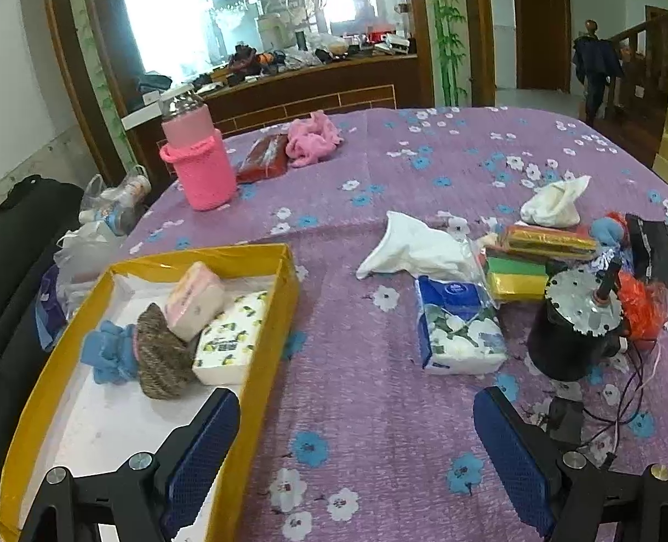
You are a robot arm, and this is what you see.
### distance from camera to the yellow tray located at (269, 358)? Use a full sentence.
In this image, the depth of the yellow tray located at (269, 358) is roughly 23.4 centimetres.

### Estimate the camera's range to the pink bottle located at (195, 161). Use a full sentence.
The distance from the camera to the pink bottle located at (195, 161) is 43.0 centimetres.

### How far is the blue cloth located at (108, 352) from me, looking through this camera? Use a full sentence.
Along the camera's viewing axis, the blue cloth located at (108, 352) is 25.1 centimetres out.

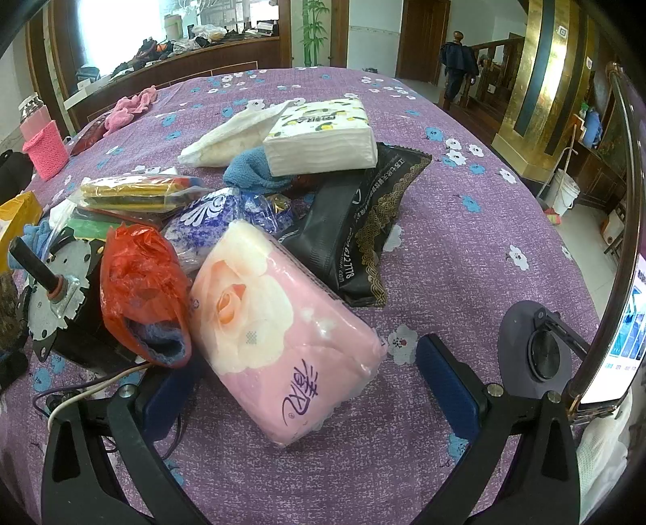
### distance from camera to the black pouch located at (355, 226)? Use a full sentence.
In this image, the depth of the black pouch located at (355, 226) is roughly 12.4 centimetres.

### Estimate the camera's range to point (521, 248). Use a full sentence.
The distance from the camera to point (521, 248) is 14.8 centimetres.

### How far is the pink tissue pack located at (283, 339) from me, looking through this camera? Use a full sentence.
Along the camera's viewing axis, the pink tissue pack located at (283, 339) is 7.6 centimetres out.

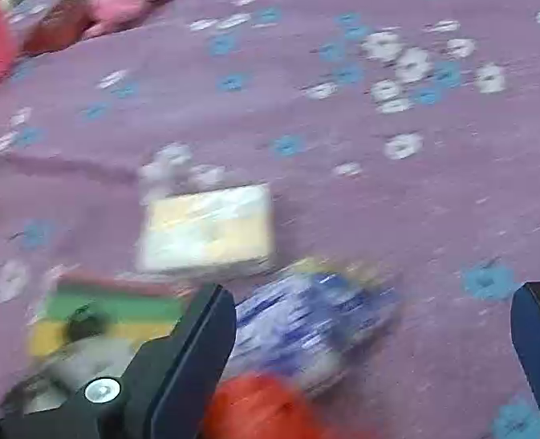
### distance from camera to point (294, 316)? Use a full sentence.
In this image, the depth of point (294, 316) is roughly 18.8 centimetres.

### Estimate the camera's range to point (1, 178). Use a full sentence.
The distance from the camera to point (1, 178) is 34.0 centimetres.

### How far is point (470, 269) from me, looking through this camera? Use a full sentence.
Along the camera's viewing axis, point (470, 269) is 21.2 centimetres out.

